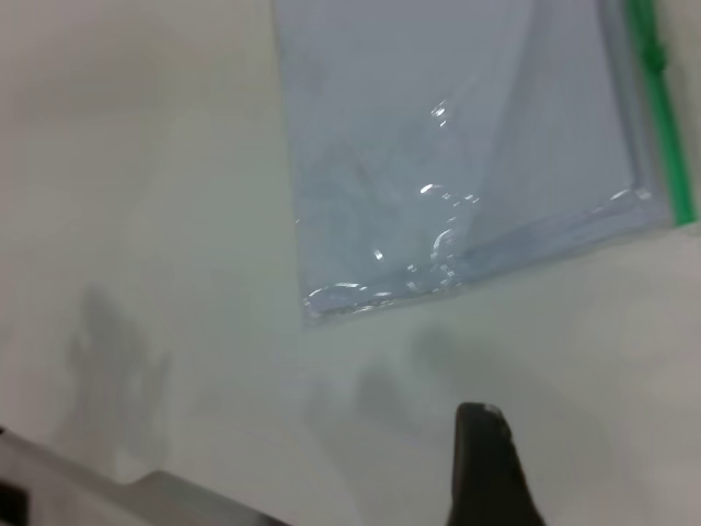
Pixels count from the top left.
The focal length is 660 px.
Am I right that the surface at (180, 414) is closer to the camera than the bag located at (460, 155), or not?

no

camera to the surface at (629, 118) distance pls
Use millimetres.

Roughly 299 millimetres.

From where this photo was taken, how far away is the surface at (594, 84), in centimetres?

31.0 centimetres.

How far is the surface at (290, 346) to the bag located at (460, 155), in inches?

The distance is about 6.4 inches.

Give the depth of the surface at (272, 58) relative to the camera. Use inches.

That's 17.6 inches.

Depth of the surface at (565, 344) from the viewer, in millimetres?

The camera is 314 millimetres from the surface at (565, 344).

